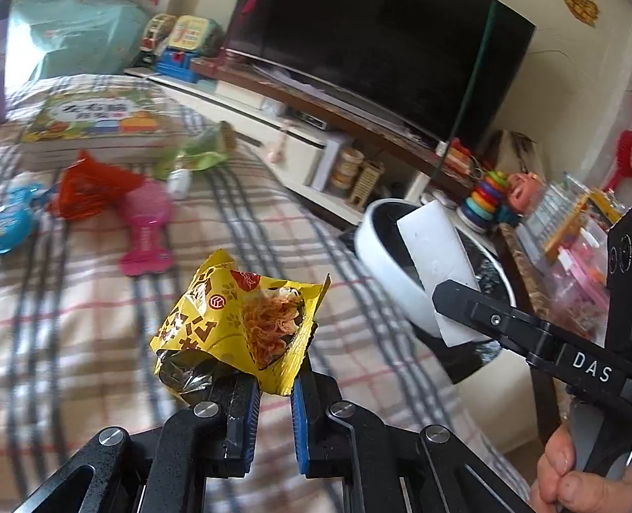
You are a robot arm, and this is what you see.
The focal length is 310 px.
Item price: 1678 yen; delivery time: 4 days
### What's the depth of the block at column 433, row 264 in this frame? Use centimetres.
Roughly 16.1 cm from the viewpoint.

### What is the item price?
1678 yen

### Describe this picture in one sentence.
A black gripper holds a yellow snack wrapper over a checked cloth with toys and a book on it, while a second gripper holds a white item near a bin in a living space.

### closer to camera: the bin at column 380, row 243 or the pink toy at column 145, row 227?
The pink toy sits closer.

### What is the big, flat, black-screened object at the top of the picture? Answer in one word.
Television

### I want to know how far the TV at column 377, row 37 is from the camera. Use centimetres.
Maybe 101.0 cm.

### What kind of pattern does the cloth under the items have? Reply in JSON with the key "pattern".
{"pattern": "plaid"}

